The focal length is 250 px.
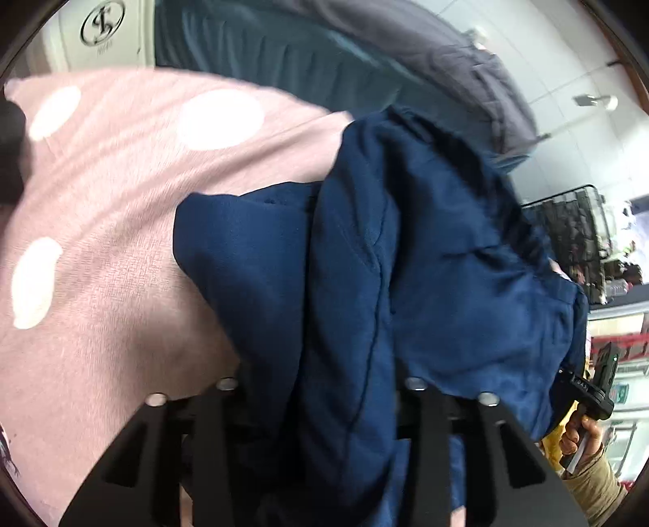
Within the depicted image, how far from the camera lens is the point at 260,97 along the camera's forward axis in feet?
0.583

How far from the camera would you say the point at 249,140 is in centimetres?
16.2

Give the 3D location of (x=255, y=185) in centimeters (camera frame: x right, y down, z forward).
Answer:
(-4.4, -6.0, 15.7)

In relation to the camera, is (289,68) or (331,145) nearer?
(331,145)

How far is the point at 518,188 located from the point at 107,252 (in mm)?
1613

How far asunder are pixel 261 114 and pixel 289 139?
0.037 metres

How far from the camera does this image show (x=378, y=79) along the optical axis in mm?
481

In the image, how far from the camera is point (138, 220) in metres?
0.123

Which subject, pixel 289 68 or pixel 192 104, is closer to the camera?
pixel 192 104

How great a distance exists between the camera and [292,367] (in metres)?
0.076

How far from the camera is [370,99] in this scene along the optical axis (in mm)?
553

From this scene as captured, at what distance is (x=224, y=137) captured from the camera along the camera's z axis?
0.155 m

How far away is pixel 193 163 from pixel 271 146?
2.36 inches

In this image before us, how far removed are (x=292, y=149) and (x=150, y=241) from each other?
0.404 feet

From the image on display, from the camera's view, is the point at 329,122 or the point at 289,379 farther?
the point at 329,122

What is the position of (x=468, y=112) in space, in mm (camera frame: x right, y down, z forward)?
(351, -386, 421)

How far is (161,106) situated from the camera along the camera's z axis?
0.137 m
